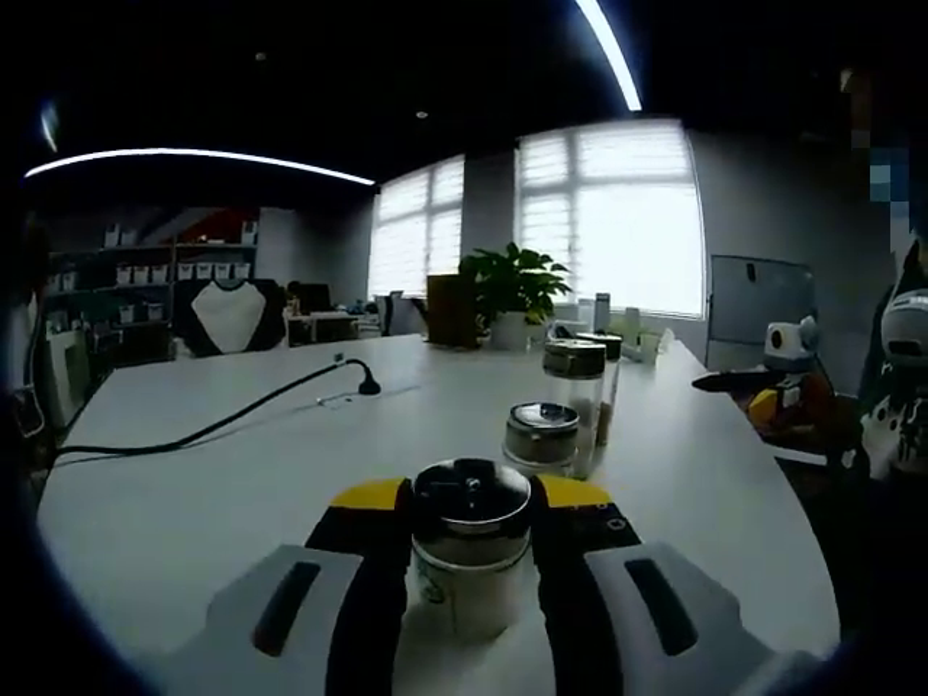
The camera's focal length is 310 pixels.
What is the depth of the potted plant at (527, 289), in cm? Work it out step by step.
Actual size ~ 31.8 cm
Endpoints: (475, 308), (563, 277)
Size in the image = sqrt((563 - 475)**2 + (308 - 277)**2) = 93 px
Distance = focal length * actual size / size in the image = 310 * 31.8 / 93 = 106.0 cm
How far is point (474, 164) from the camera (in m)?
2.789
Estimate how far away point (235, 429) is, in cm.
27.7
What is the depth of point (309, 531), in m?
0.158
